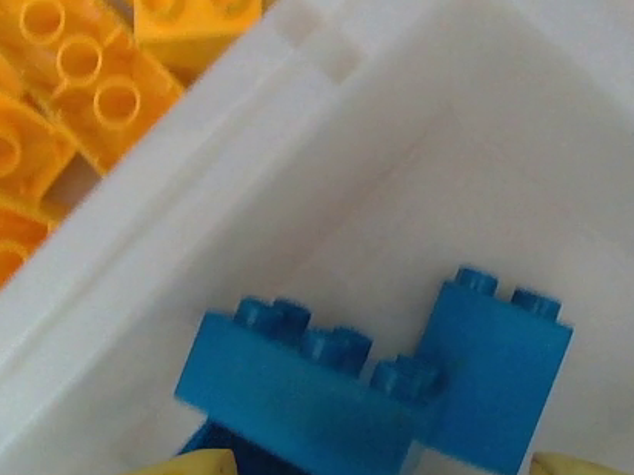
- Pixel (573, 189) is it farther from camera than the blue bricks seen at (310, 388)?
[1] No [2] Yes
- 2
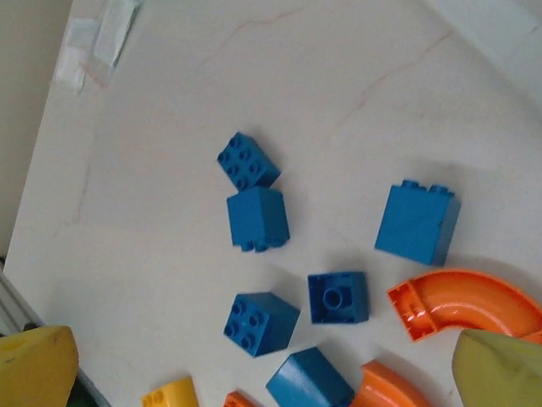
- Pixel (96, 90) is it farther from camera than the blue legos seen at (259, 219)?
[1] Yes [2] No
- 1
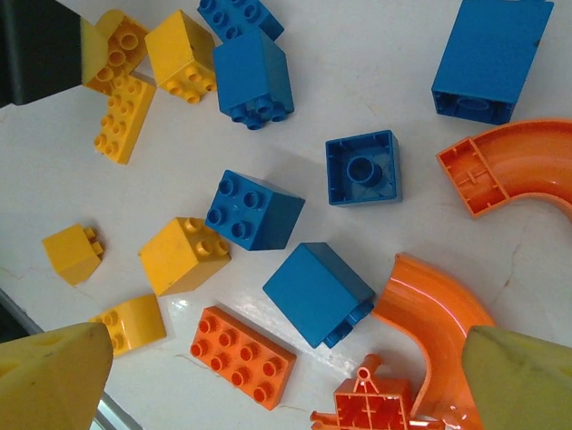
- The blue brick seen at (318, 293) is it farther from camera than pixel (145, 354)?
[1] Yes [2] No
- 2
